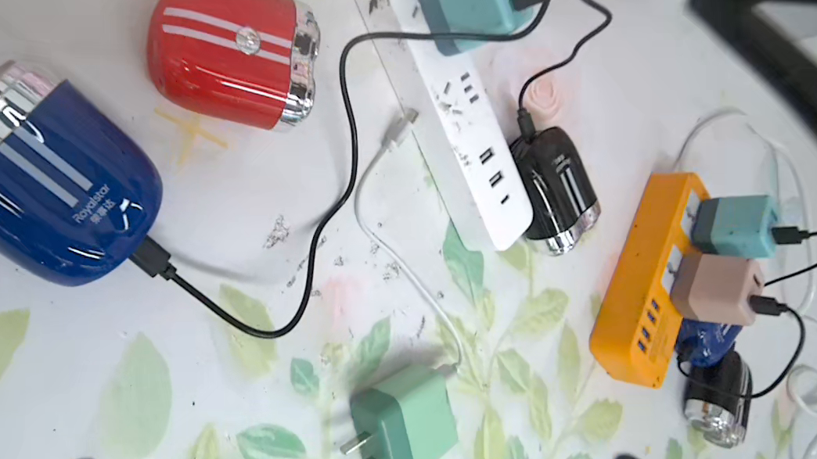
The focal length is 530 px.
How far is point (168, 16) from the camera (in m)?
0.202
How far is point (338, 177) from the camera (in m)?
0.272
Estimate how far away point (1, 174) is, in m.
0.167
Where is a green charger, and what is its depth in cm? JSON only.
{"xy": [404, 415], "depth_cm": 25.5}
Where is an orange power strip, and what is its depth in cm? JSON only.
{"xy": [634, 337], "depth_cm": 36.0}
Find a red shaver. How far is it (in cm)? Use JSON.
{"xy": [232, 44], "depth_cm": 21.1}
